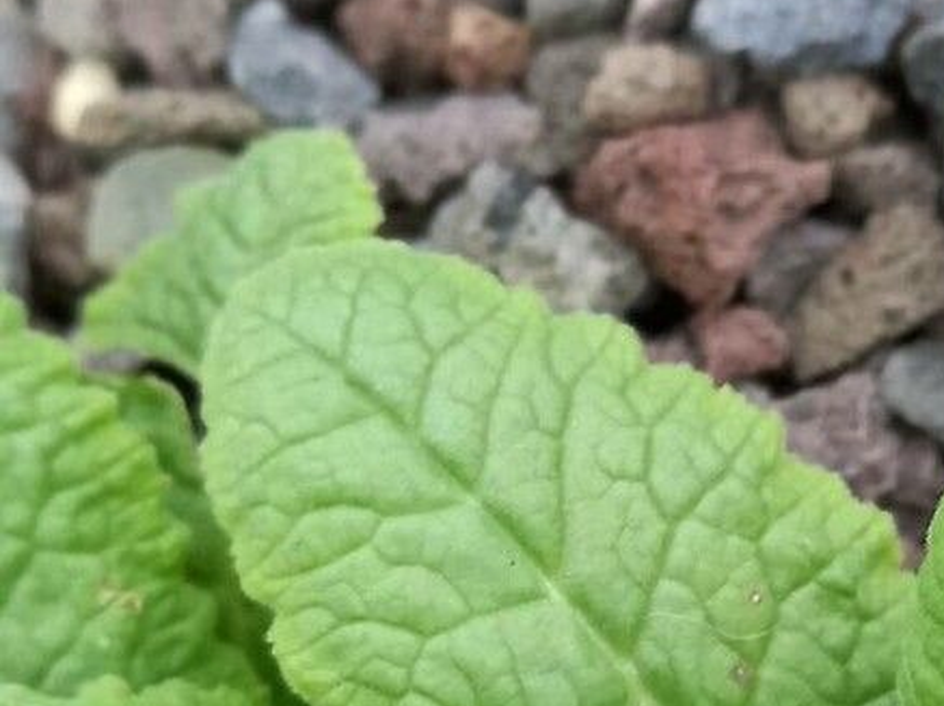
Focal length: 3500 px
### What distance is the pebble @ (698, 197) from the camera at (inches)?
11.3 inches

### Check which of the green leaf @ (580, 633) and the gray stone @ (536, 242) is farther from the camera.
the gray stone

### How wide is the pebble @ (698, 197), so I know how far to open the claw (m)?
0.021 metres

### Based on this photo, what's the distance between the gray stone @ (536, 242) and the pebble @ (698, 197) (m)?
0.015 metres

